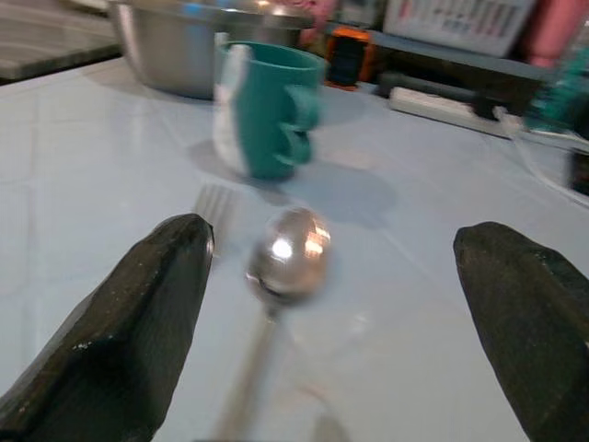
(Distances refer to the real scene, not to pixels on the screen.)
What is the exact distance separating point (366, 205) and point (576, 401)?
24.6cm

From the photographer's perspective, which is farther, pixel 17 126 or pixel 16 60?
pixel 16 60

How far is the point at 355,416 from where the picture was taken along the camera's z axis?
154 millimetres

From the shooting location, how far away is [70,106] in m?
0.39

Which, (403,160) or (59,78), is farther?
(59,78)

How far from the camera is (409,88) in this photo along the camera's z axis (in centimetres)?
59.6

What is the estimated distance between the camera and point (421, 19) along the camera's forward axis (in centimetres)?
60.2

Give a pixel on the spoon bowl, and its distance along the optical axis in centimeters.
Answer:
(284, 254), 20.1 centimeters

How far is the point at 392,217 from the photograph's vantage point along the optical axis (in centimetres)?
29.2

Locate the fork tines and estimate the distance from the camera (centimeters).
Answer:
(213, 201), 27.1 centimeters

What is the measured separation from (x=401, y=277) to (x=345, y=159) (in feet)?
0.56

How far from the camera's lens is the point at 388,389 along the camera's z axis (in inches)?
6.54

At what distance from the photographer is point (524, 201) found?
366 mm

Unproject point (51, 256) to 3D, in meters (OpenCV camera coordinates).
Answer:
(-0.130, 0.022, 0.200)

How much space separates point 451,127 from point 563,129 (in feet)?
0.63

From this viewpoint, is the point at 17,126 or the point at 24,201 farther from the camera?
the point at 17,126

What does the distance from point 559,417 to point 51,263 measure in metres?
0.22

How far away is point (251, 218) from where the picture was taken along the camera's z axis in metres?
0.26

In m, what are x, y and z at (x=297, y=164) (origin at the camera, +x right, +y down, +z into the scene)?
(0.004, -0.036, 0.261)
